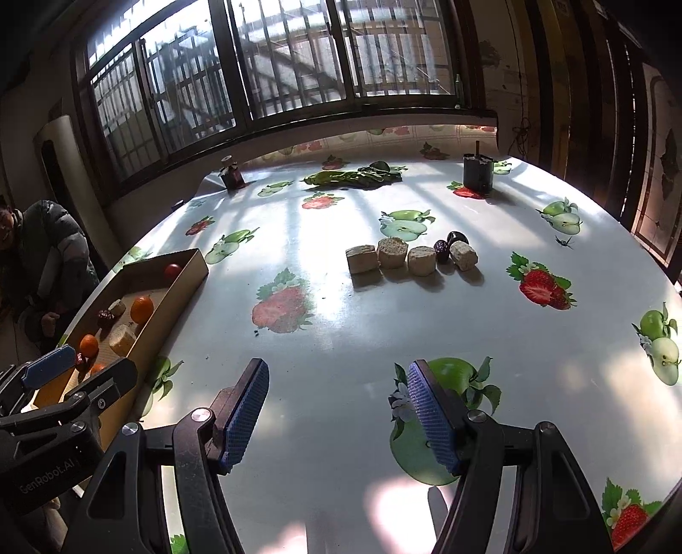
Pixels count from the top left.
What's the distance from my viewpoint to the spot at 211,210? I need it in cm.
55.4
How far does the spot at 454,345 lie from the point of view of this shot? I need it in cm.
18.3
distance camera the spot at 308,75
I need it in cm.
103.5
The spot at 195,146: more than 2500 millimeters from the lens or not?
no
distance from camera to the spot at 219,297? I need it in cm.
27.9
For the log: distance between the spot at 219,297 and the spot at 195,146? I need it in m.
1.569
